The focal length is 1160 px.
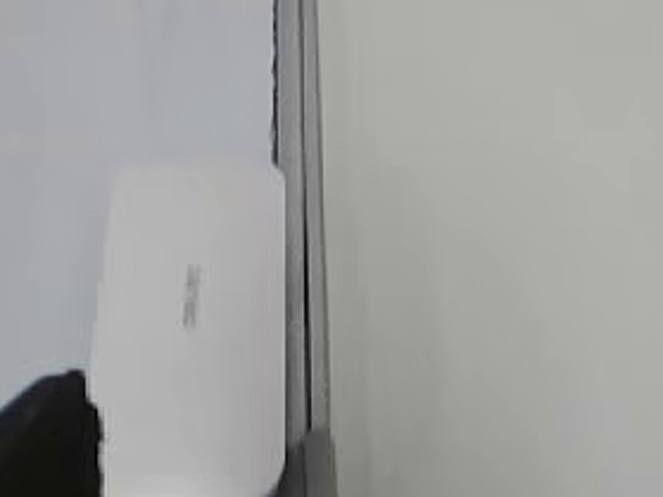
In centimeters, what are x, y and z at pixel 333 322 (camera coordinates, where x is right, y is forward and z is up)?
(0.1, 41.4, -2.6)

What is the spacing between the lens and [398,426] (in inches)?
15.36

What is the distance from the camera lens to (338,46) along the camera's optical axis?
49.6 centimetres

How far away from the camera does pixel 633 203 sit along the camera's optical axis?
0.451 meters

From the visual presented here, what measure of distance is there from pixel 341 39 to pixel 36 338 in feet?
0.611

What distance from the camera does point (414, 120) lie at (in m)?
0.473

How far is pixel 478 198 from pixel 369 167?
4.5 cm

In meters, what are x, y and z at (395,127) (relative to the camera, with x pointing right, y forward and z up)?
(0.026, 0.470, 0.049)

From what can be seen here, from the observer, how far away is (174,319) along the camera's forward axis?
1.219 ft

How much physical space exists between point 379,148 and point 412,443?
0.423 ft

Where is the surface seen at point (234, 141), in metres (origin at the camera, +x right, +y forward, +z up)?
(-0.038, 0.456, 0.042)

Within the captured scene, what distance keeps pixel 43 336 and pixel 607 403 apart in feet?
0.631

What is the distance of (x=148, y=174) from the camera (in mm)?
407

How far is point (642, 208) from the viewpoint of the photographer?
450mm

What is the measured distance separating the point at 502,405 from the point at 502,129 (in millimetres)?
127

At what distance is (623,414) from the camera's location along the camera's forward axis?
0.396 m

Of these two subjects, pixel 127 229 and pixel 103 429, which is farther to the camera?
pixel 127 229

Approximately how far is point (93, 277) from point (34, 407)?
12.29 inches

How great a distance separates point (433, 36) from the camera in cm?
50.2
